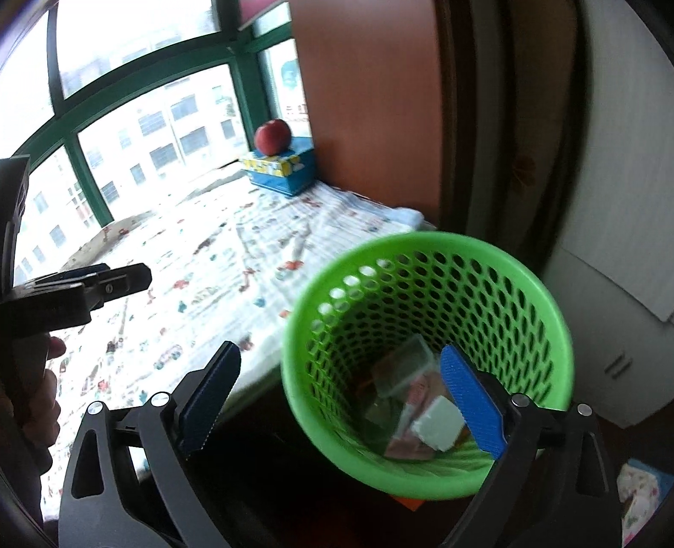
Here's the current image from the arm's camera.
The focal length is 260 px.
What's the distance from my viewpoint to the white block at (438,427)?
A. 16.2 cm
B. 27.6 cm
B.
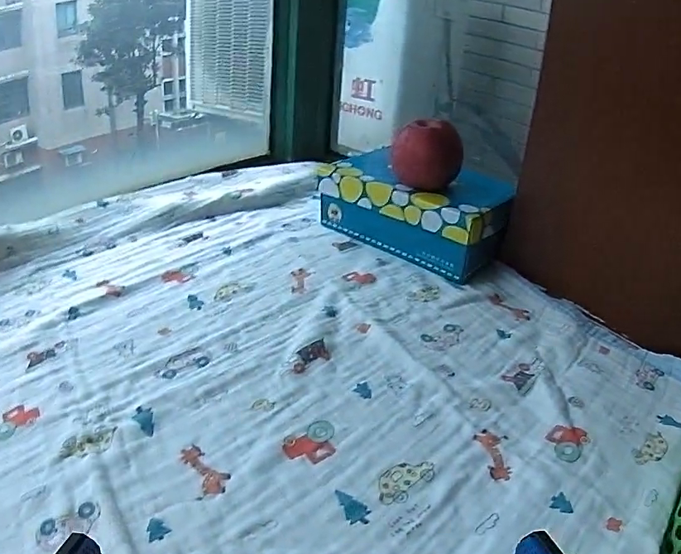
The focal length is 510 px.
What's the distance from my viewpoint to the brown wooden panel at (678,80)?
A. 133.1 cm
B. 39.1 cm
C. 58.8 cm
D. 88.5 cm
B.
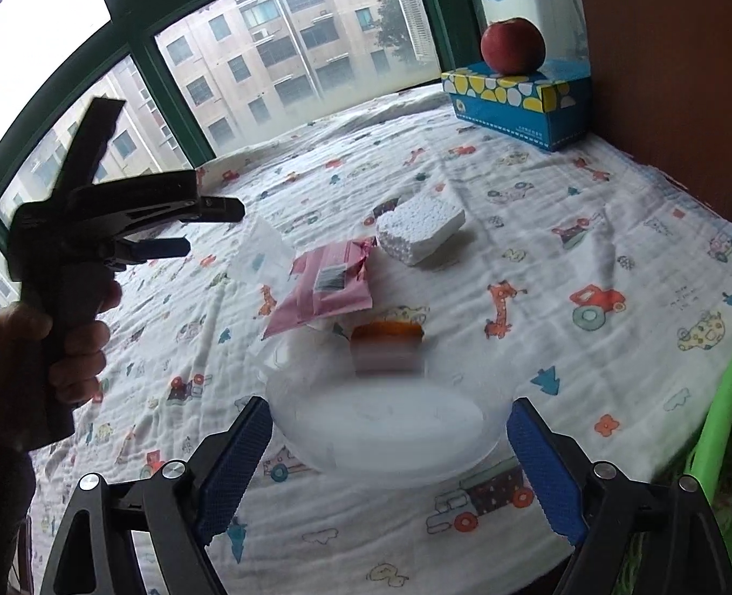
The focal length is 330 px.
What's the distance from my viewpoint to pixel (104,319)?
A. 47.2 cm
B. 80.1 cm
A.
